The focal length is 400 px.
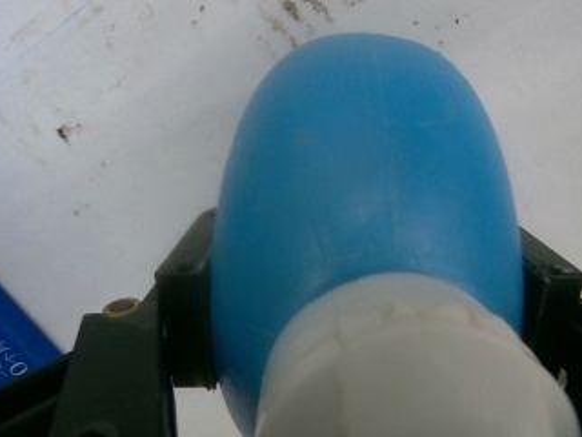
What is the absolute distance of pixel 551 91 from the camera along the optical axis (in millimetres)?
208

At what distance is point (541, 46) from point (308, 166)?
0.199m

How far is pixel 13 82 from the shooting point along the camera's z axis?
20.8cm

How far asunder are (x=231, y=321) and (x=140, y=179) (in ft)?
0.543

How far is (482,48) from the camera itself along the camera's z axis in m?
0.203

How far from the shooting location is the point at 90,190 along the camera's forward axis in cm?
22.1

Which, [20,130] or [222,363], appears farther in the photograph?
[20,130]

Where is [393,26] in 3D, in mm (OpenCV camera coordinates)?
(53, -99, 201)

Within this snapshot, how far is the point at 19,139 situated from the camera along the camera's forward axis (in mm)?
214

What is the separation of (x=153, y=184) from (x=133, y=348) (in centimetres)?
16.8

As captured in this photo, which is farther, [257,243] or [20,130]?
[20,130]

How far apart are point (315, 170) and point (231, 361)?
0.040 meters

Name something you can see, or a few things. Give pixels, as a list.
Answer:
- white cap [417,363]

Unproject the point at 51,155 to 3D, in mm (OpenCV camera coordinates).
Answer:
(-127, -34, 216)

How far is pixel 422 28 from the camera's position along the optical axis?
20.1 cm

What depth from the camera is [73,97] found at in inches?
8.25

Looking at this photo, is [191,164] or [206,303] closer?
[206,303]

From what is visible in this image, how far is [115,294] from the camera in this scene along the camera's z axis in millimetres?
235
